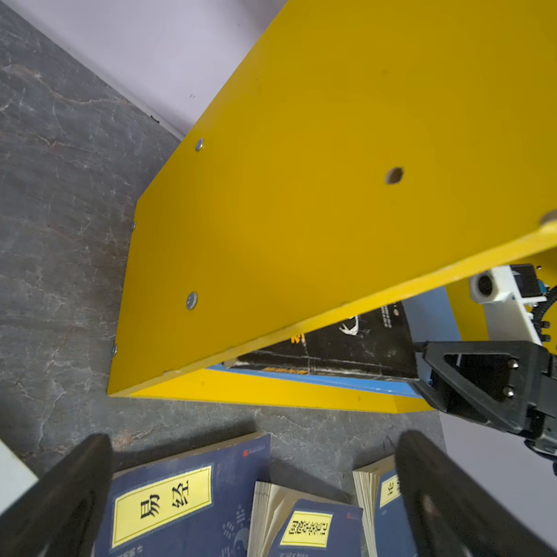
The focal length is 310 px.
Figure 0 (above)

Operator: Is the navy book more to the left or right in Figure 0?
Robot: right
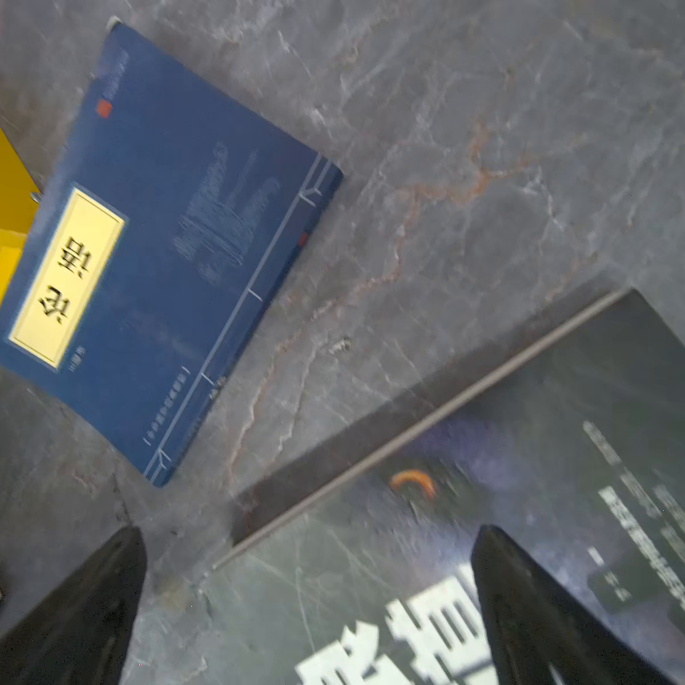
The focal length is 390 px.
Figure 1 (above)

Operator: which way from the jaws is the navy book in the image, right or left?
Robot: left
